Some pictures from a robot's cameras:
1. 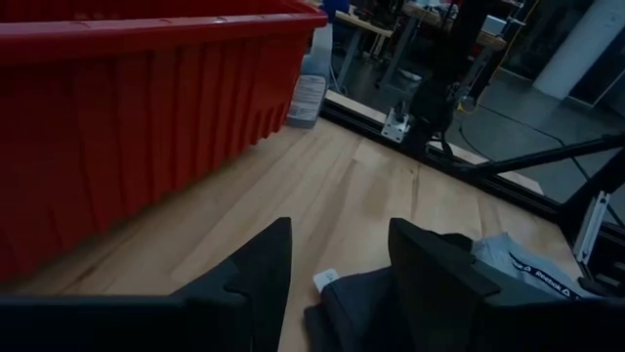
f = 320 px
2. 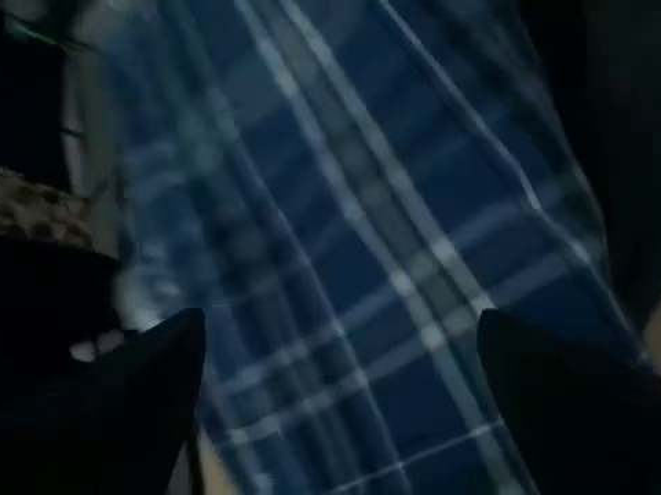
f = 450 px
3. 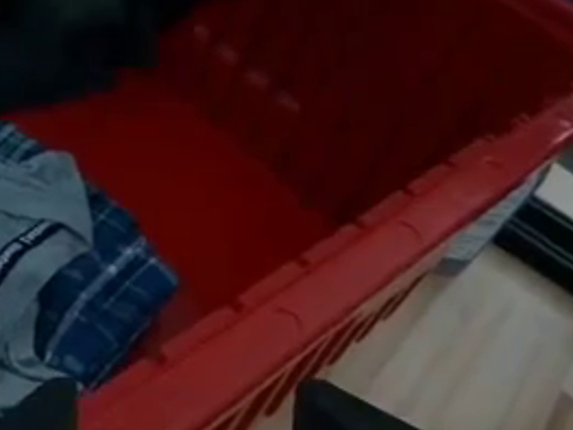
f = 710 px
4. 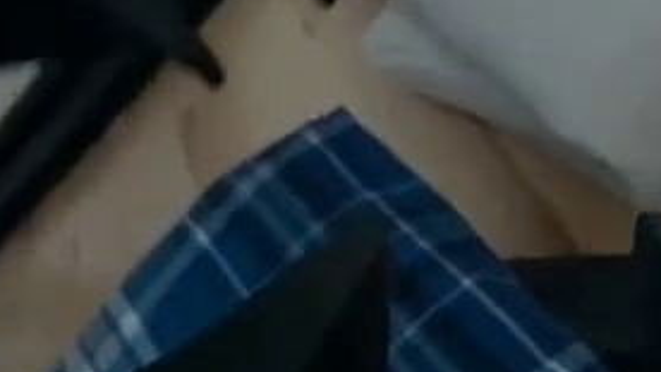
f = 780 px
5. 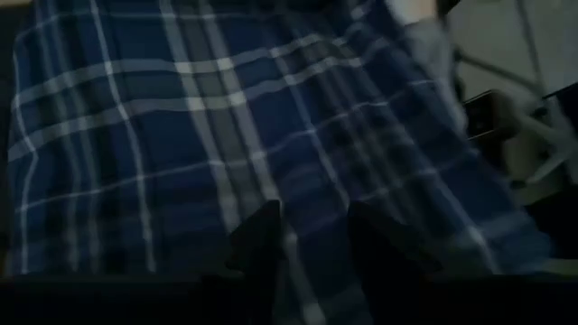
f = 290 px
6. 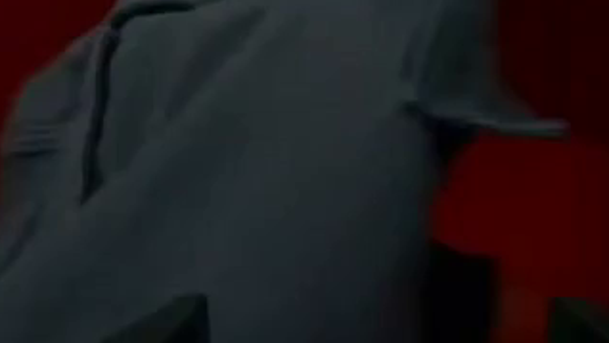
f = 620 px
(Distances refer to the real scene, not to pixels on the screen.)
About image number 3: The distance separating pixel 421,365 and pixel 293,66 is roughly twenty-four centimetres.
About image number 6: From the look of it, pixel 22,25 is forty centimetres from the camera.
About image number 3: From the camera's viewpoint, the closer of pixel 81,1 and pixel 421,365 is pixel 81,1.
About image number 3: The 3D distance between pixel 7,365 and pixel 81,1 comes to eighteen centimetres.
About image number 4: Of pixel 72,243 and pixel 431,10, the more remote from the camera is pixel 72,243.
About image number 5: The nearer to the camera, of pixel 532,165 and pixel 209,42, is pixel 209,42.
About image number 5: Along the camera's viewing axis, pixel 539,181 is one hundred fifty-nine centimetres out.
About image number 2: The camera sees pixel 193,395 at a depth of ten centimetres.
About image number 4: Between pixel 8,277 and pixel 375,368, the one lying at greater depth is pixel 8,277.
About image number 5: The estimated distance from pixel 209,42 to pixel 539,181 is two hundred one centimetres.
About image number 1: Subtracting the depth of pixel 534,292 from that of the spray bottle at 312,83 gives fifty-seven centimetres.
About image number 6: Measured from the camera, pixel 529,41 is thirty-seven centimetres away.
